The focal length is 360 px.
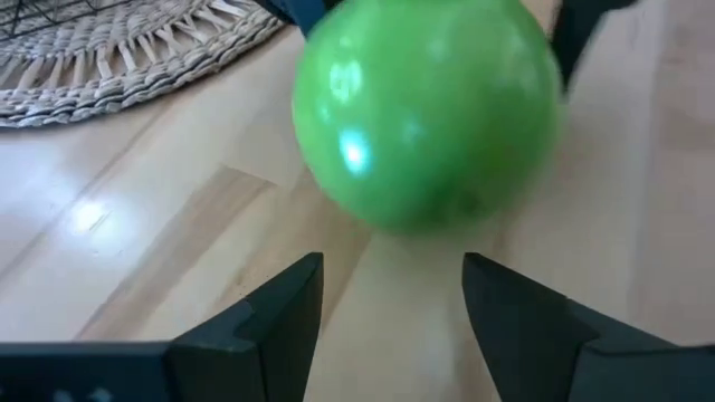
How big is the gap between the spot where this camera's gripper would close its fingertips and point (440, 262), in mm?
29

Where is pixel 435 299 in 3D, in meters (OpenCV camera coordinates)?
(0.026, 0.032, 0.124)

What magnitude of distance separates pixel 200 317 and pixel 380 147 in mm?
91

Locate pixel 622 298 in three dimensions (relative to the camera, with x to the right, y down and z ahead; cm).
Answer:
(8.8, 3.1, 12.0)

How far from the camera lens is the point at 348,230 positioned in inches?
5.57

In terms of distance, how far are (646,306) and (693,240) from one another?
3.4 cm

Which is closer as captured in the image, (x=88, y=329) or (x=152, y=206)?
(x=88, y=329)

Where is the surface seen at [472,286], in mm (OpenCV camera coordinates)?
(30, 22, 98)

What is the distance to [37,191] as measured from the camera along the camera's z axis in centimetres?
16.5

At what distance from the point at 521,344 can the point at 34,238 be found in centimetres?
18.8

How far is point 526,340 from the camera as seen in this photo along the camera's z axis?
72 mm

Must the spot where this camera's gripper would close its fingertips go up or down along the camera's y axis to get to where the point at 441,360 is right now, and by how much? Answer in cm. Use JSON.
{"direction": "down", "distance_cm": 3.0}

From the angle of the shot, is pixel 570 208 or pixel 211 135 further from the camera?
pixel 211 135

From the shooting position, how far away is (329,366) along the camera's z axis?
11.6 cm

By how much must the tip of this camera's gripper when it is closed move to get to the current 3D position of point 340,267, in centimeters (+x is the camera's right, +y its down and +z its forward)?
(-1.8, 0.4, 2.4)

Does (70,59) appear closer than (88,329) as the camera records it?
No

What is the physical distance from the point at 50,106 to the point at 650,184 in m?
0.29

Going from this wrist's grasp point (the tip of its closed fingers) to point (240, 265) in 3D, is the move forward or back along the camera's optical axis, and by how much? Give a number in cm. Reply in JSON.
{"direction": "forward", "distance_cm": 2.8}

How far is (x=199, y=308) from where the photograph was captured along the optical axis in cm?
12.9

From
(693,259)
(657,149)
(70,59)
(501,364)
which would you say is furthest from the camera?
(70,59)

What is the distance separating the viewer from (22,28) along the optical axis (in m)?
0.24

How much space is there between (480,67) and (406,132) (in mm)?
23

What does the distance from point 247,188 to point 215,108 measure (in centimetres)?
5.8

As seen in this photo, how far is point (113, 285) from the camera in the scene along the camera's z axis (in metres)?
0.14

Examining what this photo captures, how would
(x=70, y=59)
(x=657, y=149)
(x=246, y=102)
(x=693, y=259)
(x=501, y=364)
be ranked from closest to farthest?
(x=501, y=364) → (x=693, y=259) → (x=657, y=149) → (x=246, y=102) → (x=70, y=59)

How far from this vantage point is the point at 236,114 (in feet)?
0.59

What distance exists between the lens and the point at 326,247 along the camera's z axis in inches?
5.45
